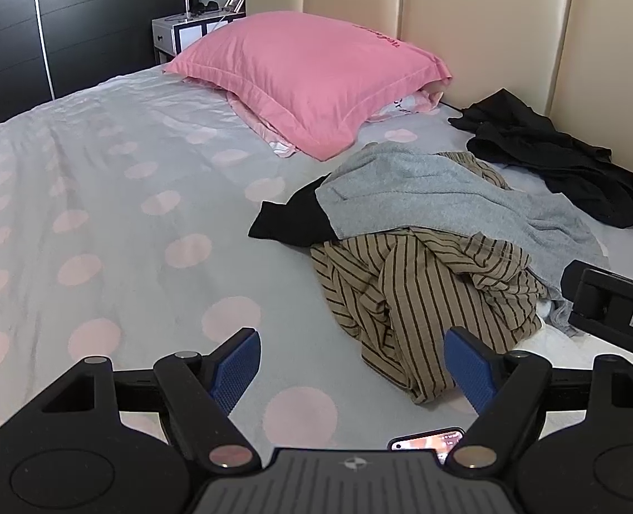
- 47 cm: is the bed near (74,210) farther than that from the camera? Reply YES or NO.
- YES
- Let me know the depth of point (10,240). (in centimetres)
- Roughly 59.3 cm
- Work out how far point (487,220) is from the camera's viewpoint. (in centimetres)
- Roughly 45.4 cm
